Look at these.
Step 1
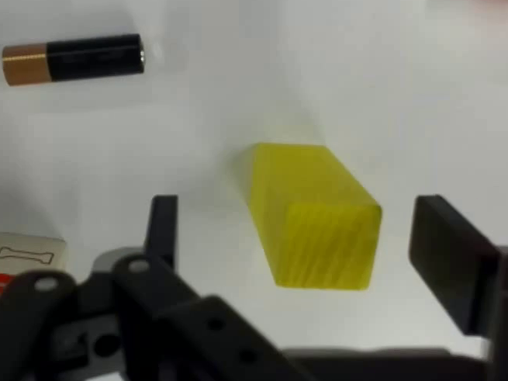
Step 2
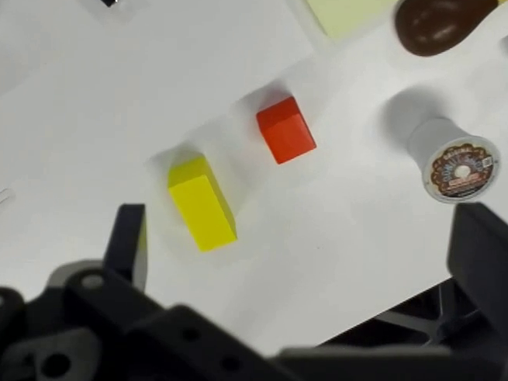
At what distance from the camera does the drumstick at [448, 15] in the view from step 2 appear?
Around 35.1 cm.
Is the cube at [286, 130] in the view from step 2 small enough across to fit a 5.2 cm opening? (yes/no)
yes
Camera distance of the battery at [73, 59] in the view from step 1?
Roughly 18.7 cm from the viewpoint.
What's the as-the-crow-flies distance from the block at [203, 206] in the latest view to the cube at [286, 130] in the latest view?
My estimate is 8.0 cm.
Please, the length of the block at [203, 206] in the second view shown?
Roughly 6.8 cm.
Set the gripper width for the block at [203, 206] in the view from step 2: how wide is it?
Probably around 3.4 cm.
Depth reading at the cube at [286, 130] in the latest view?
It's about 36.9 cm away.
